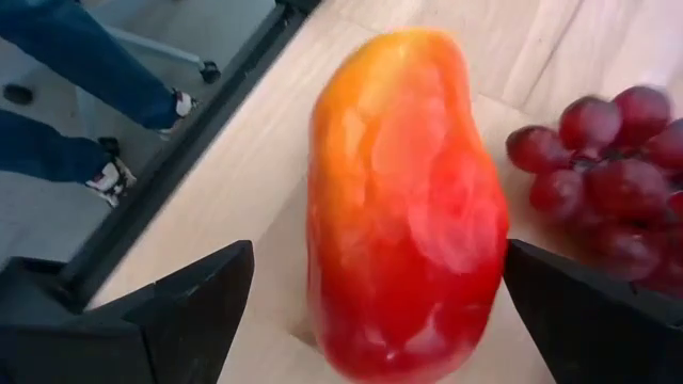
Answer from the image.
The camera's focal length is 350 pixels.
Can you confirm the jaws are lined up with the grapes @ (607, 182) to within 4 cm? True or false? false
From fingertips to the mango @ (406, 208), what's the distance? 3 cm
